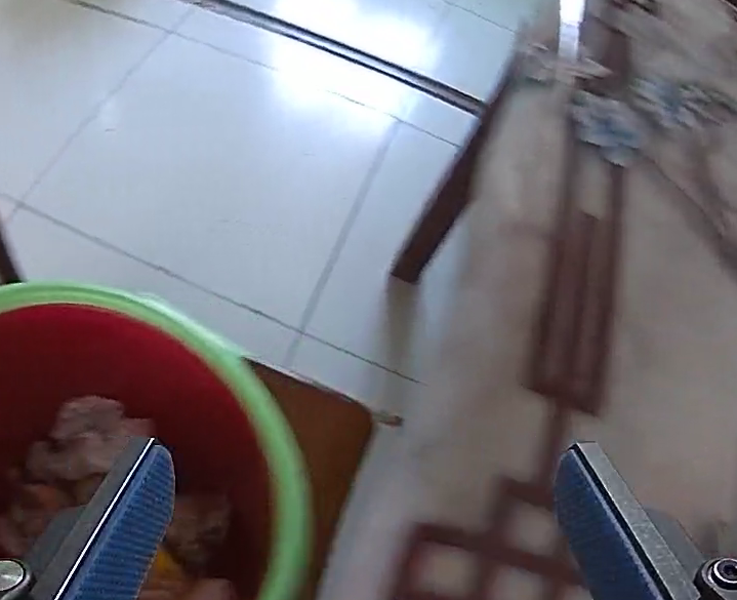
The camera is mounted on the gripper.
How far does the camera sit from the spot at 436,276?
120.4cm
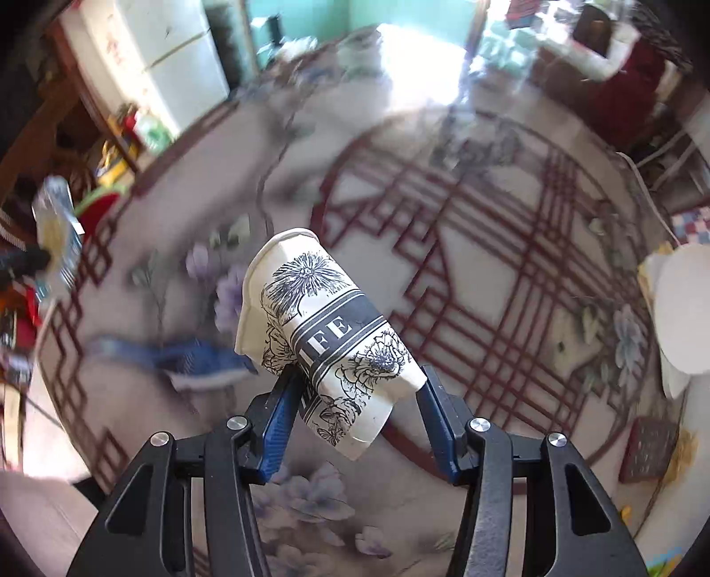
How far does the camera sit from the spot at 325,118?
25.7cm
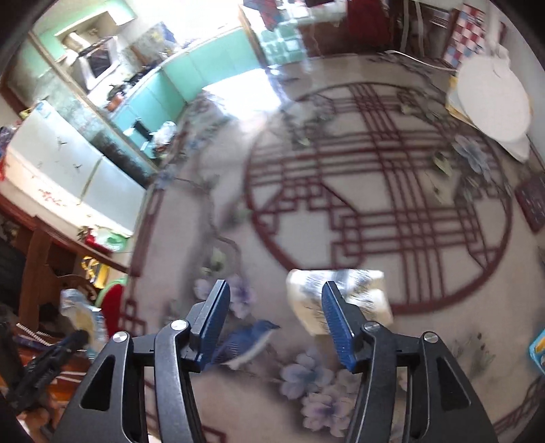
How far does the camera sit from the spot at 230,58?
178.3cm
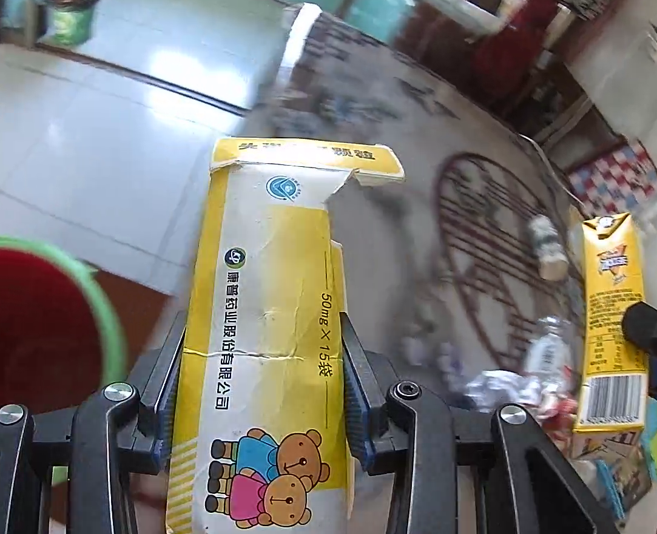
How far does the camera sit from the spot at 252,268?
10.7cm
